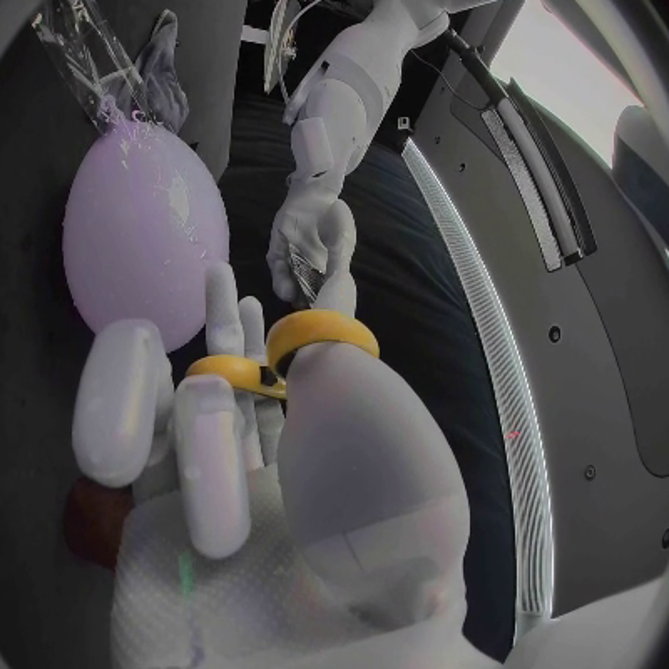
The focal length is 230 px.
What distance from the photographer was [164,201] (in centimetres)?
11.6

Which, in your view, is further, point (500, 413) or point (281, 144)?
point (281, 144)

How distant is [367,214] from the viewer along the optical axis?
143.5cm

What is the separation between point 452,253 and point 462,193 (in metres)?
0.441

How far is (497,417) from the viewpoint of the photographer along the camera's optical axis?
1.173 metres

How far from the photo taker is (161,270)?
12.6 centimetres

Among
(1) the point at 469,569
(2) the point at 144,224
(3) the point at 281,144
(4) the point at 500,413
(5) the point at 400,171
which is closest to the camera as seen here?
(2) the point at 144,224

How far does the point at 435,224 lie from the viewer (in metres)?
1.864

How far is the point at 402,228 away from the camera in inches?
61.20

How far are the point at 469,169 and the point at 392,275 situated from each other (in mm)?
1218

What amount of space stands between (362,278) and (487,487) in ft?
3.634

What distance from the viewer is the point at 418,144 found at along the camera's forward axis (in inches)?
85.40

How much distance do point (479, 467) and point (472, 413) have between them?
0.769 ft

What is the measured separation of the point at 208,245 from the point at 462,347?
1.447 m

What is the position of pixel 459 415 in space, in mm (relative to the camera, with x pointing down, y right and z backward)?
(321, 651, -1049)

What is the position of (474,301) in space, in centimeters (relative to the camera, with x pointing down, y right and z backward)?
(-19.9, 100.5, -146.8)

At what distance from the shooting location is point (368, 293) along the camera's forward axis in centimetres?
112.0

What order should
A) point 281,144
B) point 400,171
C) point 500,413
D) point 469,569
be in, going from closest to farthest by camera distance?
point 469,569 → point 500,413 → point 281,144 → point 400,171

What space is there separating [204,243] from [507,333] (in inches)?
62.83

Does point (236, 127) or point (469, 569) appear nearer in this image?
point (469, 569)

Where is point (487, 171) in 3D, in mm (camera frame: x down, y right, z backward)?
(-1023, 1211, -1401)

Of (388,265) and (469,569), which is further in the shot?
(388,265)

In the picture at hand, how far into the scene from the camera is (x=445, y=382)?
43.54 inches
